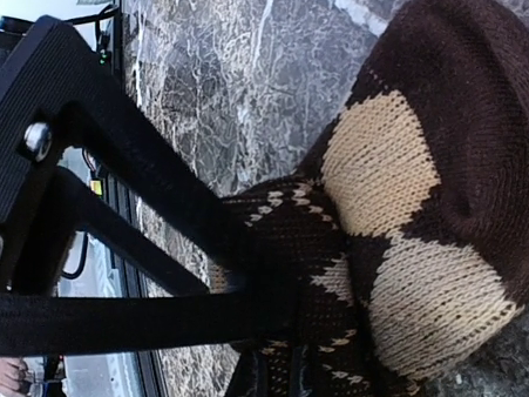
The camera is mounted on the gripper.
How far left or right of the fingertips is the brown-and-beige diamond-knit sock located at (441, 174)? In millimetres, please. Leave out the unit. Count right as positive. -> +32
